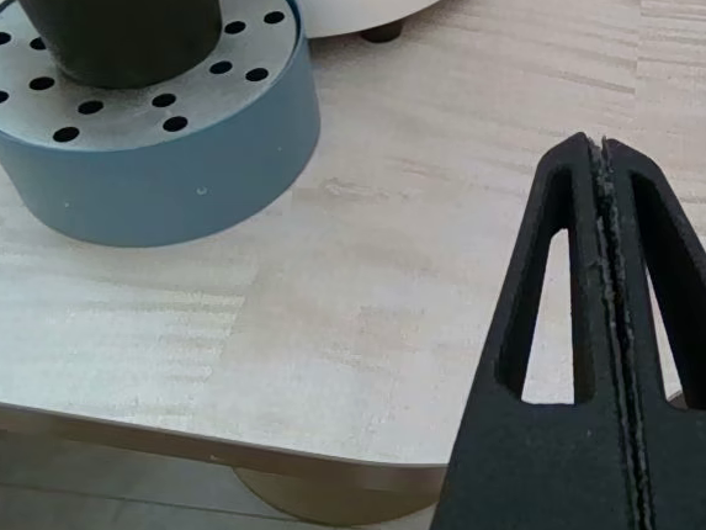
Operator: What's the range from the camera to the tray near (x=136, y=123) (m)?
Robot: Around 0.286 meters.
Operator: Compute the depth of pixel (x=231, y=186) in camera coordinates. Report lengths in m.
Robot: It's roughly 0.302 meters from the lens.
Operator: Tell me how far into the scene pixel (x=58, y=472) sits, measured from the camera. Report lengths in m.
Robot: Maybe 1.111 meters.
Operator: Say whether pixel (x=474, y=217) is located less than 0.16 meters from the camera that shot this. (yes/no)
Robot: No
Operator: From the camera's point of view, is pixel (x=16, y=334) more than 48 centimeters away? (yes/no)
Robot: No
